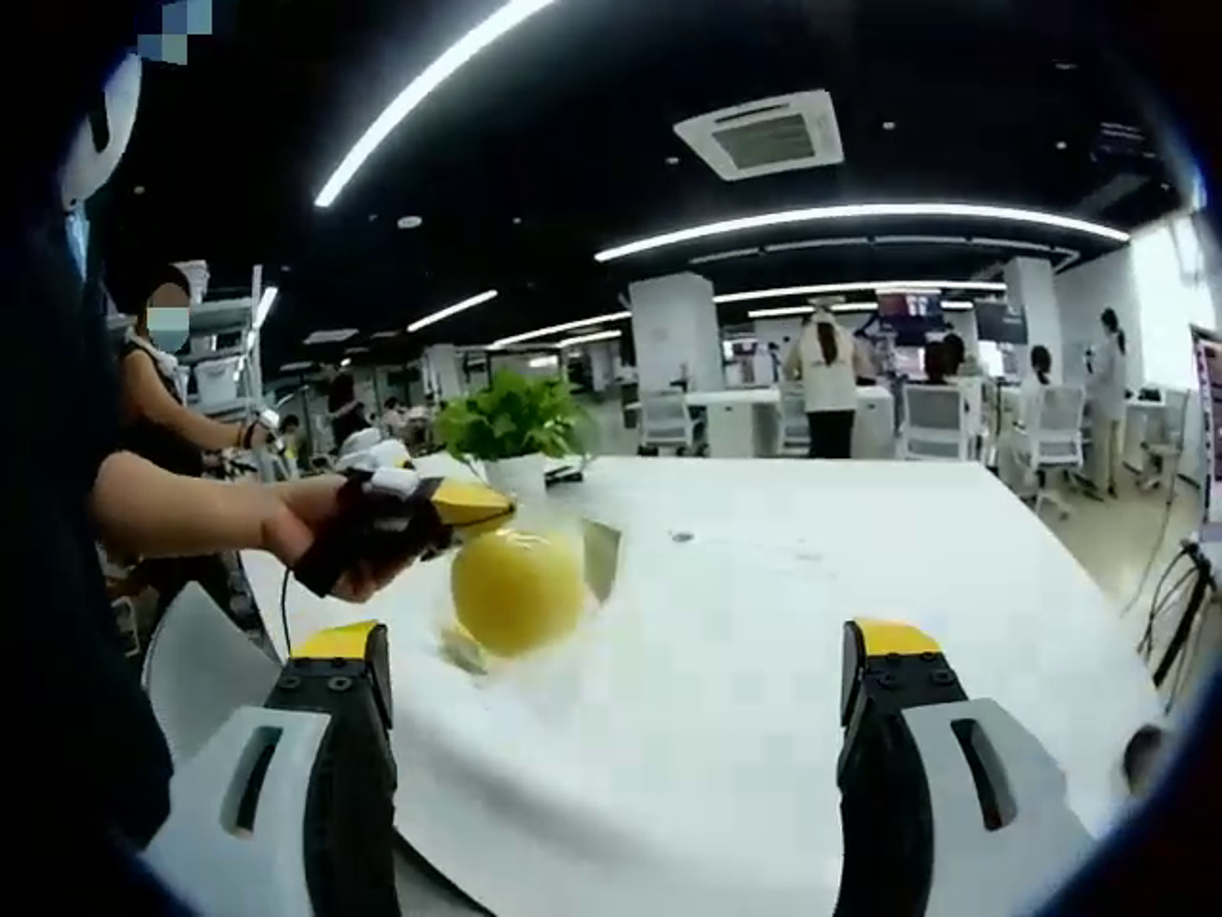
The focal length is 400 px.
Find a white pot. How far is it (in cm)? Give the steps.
Location: (510, 476)
Endpoints: (486, 481), (544, 477)
Apparent span = √((544 − 486)² + (481 − 477)²) = 58 px
Actual span ≈ 13.4 cm
Distance = focal length × actual span / apparent span = 400 × 13.4 / 58 = 92.4 cm
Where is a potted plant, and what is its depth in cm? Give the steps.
Location: (520, 421)
Endpoints: (482, 461), (565, 382)
Apparent span = √((565 − 482)² + (461 − 382)²) = 115 px
Actual span ≈ 27.0 cm
Distance = focal length × actual span / apparent span = 400 × 27.0 / 115 = 93.9 cm
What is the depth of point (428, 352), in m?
5.127
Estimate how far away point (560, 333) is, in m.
5.477
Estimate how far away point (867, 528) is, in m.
0.576
